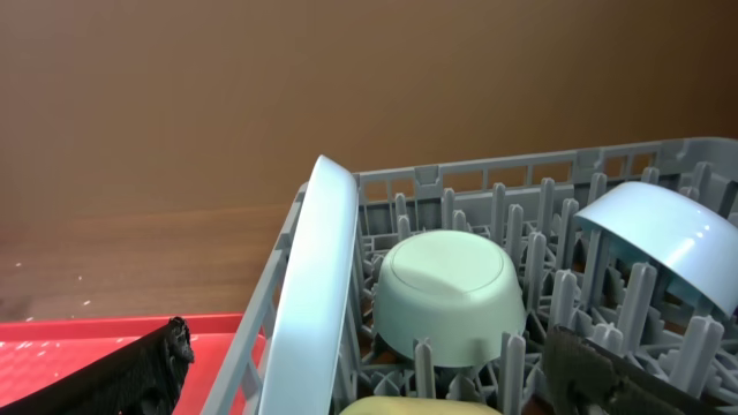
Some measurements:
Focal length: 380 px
When pixel x=683, y=174 and the pale-green bowl at x=451, y=294 are compared by camera distance, the farther is pixel x=683, y=174.
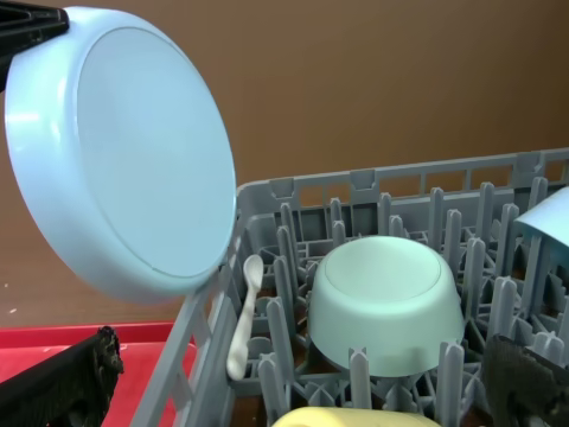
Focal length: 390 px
When pixel x=560, y=252 and pixel x=504, y=99 are compared by camera distance, the farther is pixel x=504, y=99.
